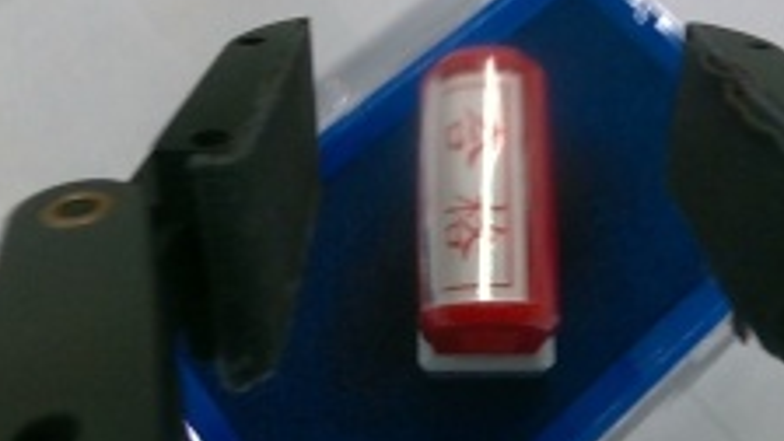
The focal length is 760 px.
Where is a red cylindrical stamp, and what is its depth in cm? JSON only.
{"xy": [477, 320], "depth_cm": 11.9}
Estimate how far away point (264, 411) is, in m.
0.144
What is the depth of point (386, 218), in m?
0.157
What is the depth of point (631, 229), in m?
0.154
